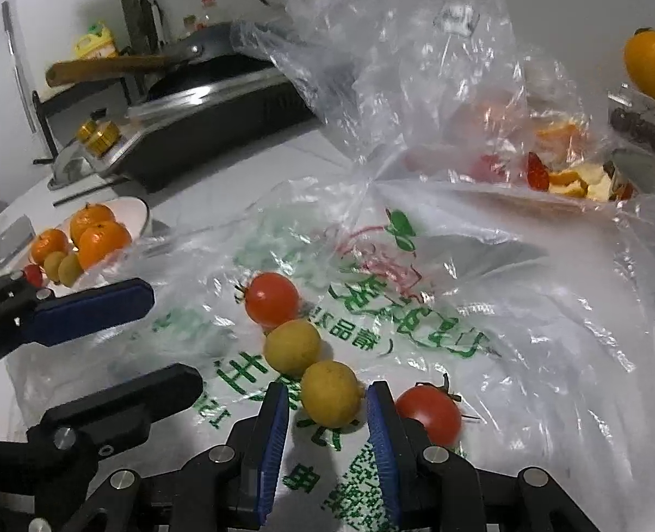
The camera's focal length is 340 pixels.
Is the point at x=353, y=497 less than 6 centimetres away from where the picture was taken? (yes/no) No
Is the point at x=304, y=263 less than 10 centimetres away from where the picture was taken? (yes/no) No
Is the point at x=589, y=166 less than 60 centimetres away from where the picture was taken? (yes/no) Yes
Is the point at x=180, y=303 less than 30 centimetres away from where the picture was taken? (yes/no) Yes
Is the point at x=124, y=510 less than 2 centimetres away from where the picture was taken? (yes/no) No
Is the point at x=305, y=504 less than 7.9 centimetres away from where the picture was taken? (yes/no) No
